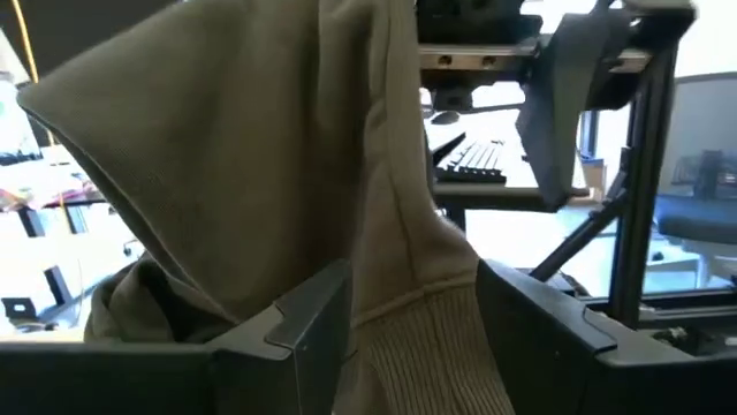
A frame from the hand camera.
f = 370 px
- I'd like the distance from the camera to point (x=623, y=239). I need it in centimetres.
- 61.4 centimetres
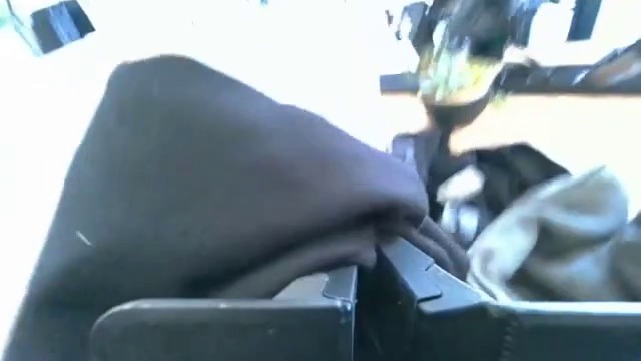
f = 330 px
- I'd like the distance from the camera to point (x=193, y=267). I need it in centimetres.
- 7.8 centimetres
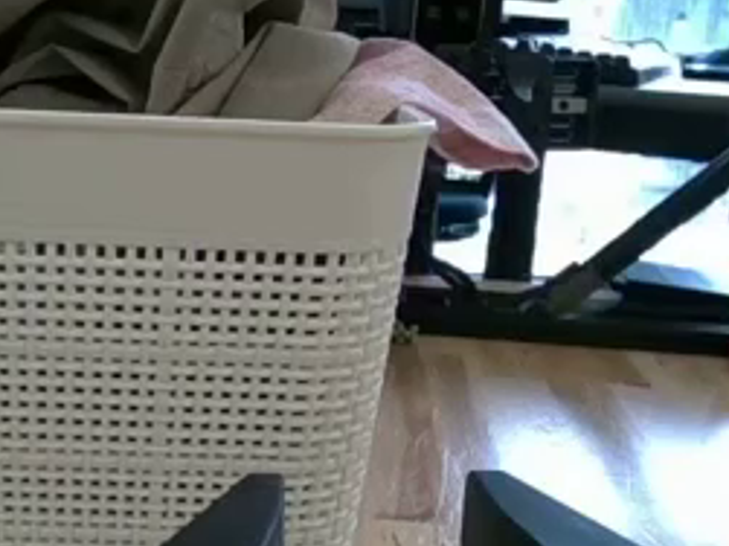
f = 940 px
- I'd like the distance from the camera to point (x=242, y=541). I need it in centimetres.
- 8.2 centimetres
